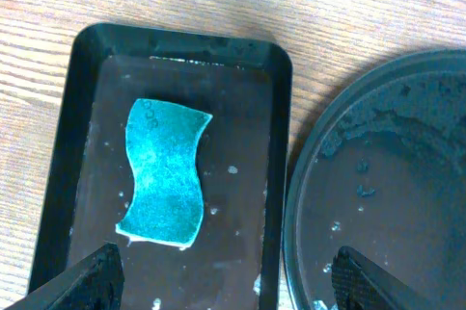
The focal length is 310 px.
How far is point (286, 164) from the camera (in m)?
0.269
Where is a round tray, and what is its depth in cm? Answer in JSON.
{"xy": [411, 191], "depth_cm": 29.6}
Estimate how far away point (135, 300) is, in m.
0.267
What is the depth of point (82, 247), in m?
0.271
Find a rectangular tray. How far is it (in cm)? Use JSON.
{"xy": [222, 75], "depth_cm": 30.4}
